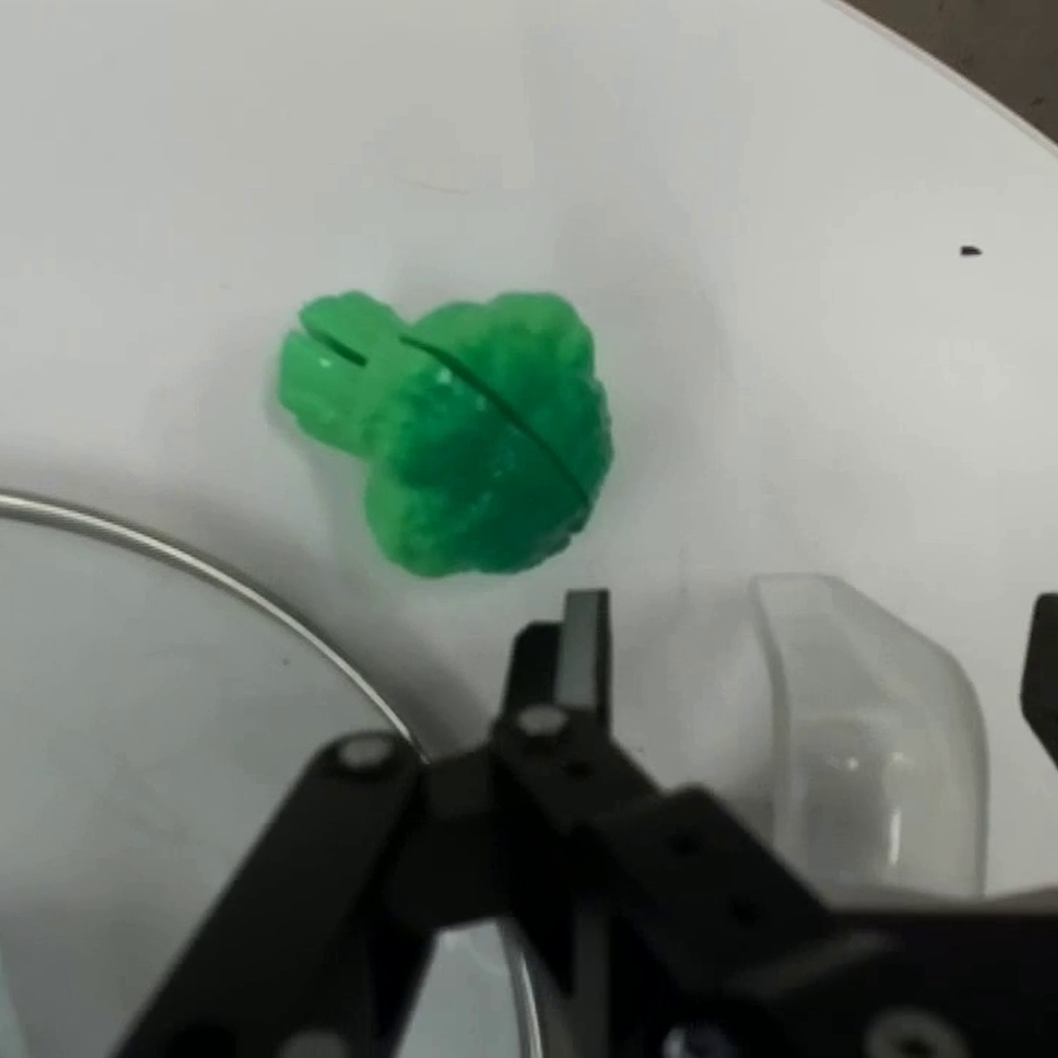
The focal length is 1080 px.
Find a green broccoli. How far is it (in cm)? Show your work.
Location: (504, 425)
Opposite edges: (444, 306), (444, 576)
Size in pixels = 576 - 306 = 270 px
Actual size ≈ 4.3 cm
Distance from the camera = focal length · actual size / size in pixels = 1080 · 4.3 / 270 = 17.2 cm
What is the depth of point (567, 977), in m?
0.109
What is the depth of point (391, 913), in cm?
10.7
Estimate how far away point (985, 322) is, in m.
0.217
